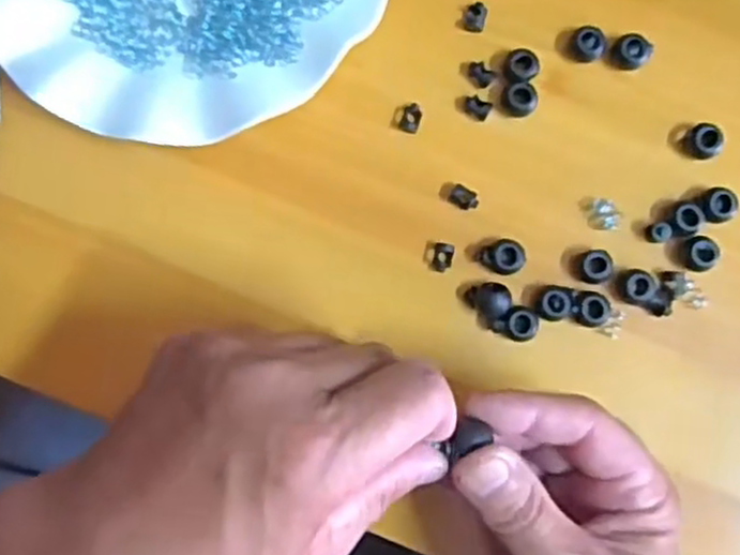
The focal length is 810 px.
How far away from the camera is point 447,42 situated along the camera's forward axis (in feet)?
1.187

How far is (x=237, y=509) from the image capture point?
218 mm

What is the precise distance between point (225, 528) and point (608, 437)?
0.145 meters

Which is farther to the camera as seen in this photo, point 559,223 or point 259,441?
point 559,223

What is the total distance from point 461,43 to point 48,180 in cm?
19.6

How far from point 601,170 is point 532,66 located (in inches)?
2.18

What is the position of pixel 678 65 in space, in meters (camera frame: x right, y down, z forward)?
(0.136, -0.094, 0.358)

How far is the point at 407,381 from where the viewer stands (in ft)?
0.788

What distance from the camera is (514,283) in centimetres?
35.2

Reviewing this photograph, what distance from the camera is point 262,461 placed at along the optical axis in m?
0.219

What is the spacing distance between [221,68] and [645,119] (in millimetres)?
189

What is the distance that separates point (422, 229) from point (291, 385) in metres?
0.145

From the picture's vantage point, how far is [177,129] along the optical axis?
0.343 metres

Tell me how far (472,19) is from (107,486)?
0.812 ft

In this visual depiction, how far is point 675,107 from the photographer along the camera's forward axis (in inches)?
14.17

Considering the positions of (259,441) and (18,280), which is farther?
(18,280)

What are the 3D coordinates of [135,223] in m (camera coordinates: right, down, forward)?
(-0.106, -0.024, 0.364)

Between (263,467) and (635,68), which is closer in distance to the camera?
(263,467)

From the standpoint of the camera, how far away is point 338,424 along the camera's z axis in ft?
0.736

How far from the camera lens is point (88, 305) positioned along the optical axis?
1.199ft

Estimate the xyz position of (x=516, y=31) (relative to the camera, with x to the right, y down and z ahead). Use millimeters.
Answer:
(66, -110, 362)
